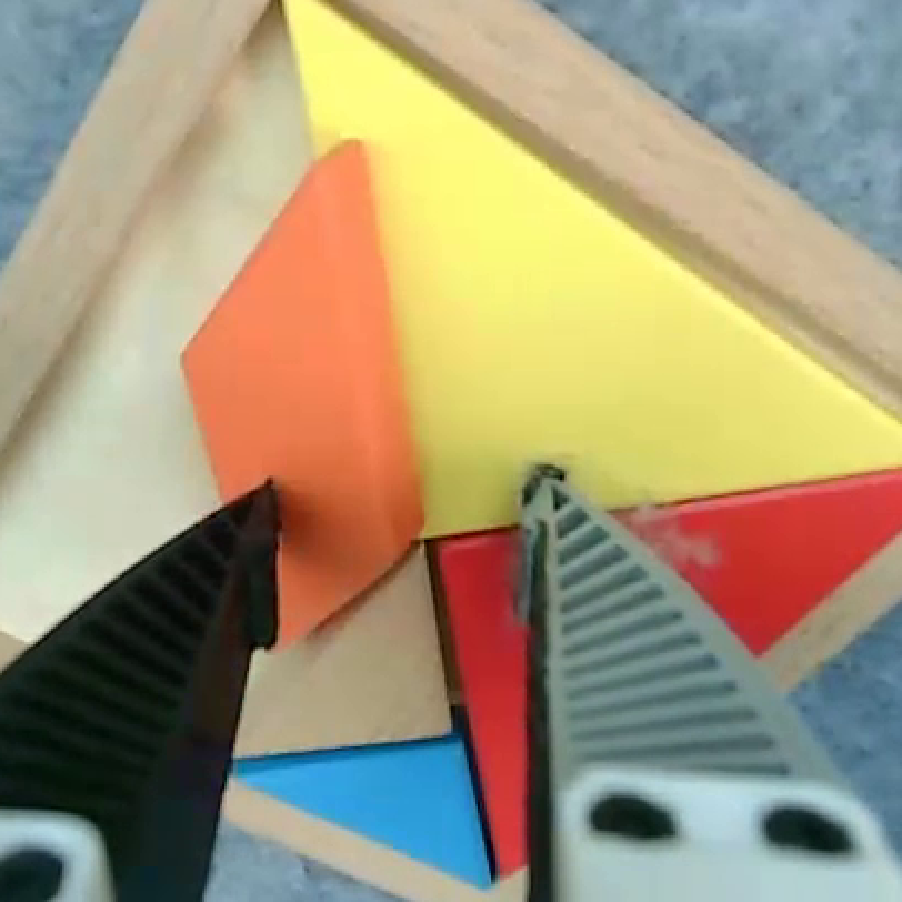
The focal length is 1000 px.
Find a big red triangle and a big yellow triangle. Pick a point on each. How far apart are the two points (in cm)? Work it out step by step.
Big red triangle: pixel (736, 545), depth ≈ 12.4 cm
Big yellow triangle: pixel (580, 325), depth ≈ 11.2 cm
Offset across the image ≈ 3.5 cm
Depth offset = 12.4 − 11.2 = 1.2 cm
Distance = √(offset across the image² + depth offset²) = √(3.5² + 1.2²) = 3.7 cm
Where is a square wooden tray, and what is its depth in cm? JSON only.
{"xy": [89, 214], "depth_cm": 10.8}
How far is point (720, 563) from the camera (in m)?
0.13
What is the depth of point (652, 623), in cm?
9.4
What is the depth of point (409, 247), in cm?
10.9
